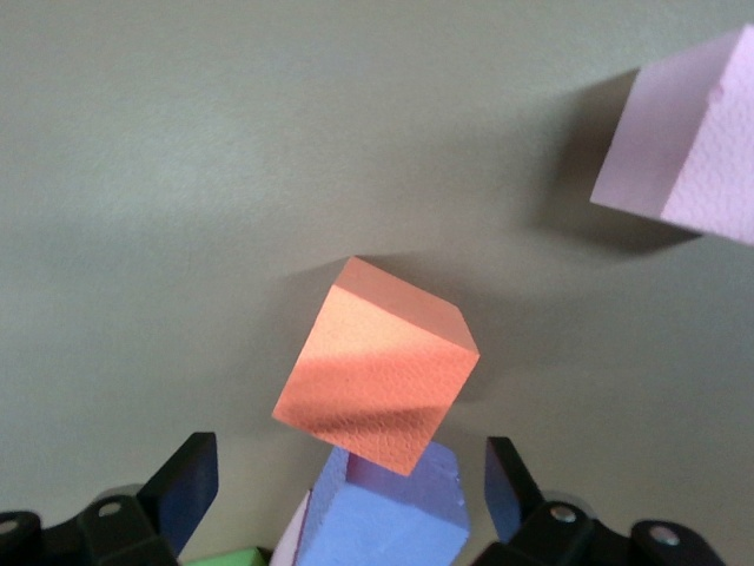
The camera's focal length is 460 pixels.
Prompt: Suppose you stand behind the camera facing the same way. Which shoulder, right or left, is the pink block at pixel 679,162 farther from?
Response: left

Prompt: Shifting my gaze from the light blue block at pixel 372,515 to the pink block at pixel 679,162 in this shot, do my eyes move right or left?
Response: right

